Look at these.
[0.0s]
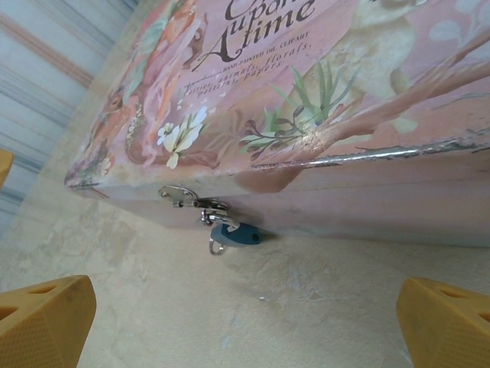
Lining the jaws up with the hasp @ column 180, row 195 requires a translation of 3.0 cm left and 0.5 cm up.
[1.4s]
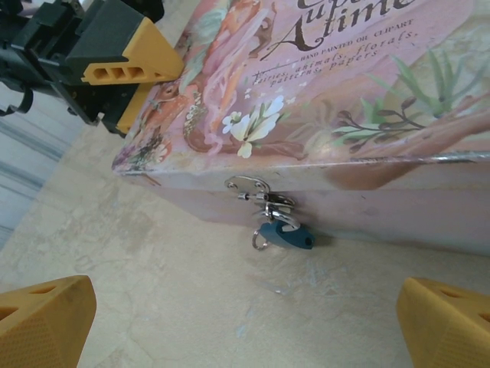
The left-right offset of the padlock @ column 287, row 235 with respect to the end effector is 2.2 cm right.
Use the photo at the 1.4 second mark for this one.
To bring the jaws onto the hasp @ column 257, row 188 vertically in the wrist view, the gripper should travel 1.1 cm up.
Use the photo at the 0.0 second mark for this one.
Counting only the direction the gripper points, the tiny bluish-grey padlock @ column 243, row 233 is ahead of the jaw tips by 7.4 cm.
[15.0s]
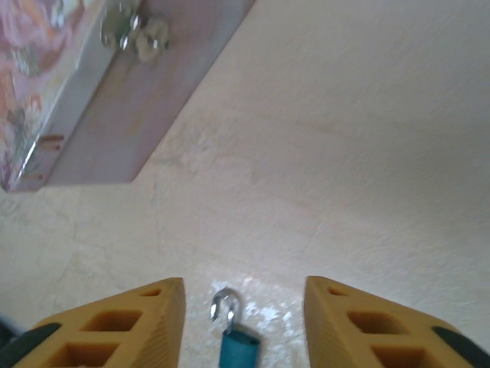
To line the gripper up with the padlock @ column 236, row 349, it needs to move 0.6 cm left.
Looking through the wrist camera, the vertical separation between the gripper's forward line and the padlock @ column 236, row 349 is 10.5 cm down.
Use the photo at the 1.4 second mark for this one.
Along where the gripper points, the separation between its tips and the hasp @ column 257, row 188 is 4.9 cm.
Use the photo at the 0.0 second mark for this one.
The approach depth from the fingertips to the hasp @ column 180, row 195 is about 5.1 cm.
